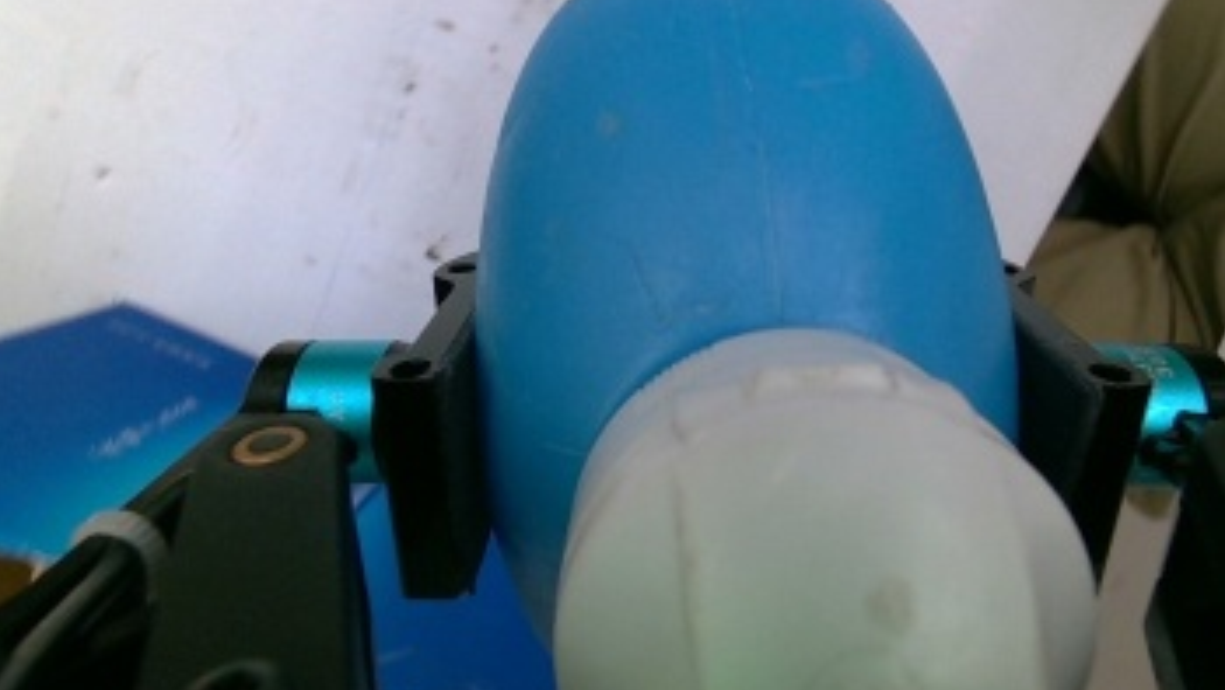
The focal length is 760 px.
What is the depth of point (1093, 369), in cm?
8.2
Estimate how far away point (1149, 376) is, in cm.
7.9
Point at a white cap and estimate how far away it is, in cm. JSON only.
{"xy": [824, 551], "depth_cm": 5.2}
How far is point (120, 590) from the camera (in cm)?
6.6
